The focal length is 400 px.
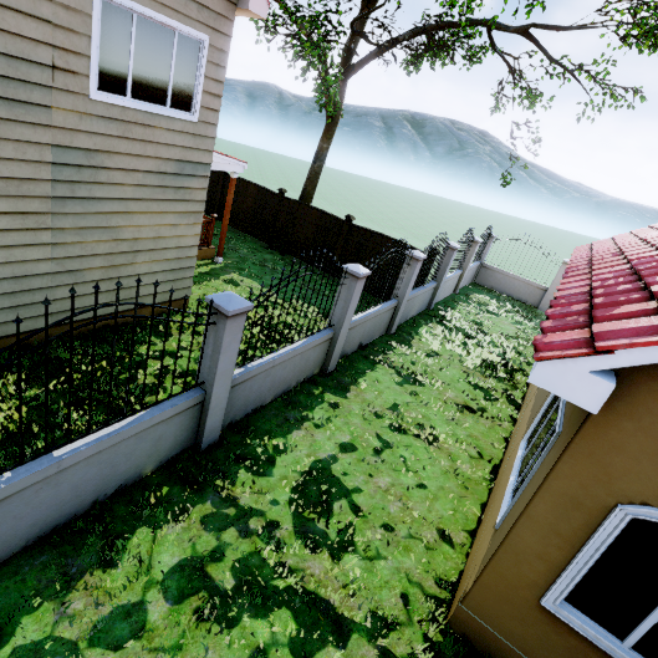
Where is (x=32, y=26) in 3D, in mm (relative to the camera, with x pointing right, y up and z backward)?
(-3707, 3781, -4509)

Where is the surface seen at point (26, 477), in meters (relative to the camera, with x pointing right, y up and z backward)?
(-2.78, -1.35, -3.59)

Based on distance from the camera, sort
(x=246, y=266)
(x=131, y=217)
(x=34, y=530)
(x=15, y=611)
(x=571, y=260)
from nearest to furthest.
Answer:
(x=15, y=611) → (x=34, y=530) → (x=131, y=217) → (x=571, y=260) → (x=246, y=266)

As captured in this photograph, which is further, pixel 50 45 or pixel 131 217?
pixel 131 217

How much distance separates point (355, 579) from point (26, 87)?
732cm

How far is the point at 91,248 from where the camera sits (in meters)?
6.52

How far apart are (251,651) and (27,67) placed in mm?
7117

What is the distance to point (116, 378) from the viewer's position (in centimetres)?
647

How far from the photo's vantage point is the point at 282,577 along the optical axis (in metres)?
4.59

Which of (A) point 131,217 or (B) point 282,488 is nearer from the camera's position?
(B) point 282,488

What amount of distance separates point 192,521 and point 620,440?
4.39 metres

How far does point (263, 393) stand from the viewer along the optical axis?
6.77 metres

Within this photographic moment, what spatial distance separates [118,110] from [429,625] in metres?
8.03

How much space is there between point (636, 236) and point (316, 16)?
9.44 metres

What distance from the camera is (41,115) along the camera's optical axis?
5.02 meters

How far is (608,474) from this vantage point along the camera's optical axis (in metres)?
3.47

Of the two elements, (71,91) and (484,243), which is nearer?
(71,91)

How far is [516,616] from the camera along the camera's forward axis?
4.23 metres

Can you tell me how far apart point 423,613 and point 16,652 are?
393cm

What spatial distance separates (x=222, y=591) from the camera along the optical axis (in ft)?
14.0

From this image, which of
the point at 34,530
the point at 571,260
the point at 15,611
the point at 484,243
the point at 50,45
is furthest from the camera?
the point at 484,243

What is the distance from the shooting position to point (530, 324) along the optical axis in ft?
51.8

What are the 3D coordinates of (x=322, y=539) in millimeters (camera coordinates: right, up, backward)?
(-100, -2596, -5155)
